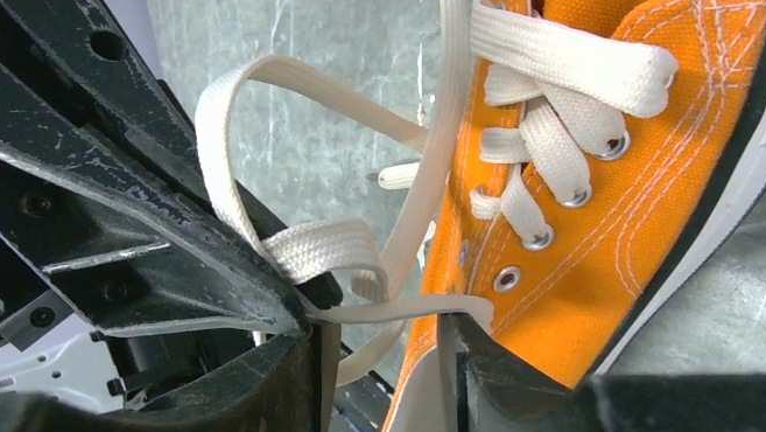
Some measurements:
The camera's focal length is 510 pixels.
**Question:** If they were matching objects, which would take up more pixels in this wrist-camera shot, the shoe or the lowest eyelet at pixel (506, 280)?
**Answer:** the shoe

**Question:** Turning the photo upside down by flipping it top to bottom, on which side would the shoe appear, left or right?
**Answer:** right

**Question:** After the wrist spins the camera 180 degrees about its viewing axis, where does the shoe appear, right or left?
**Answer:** left

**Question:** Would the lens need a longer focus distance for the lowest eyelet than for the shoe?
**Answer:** yes

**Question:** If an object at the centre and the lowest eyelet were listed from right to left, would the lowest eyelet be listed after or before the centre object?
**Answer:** before

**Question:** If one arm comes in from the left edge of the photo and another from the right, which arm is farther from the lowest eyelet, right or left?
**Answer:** left

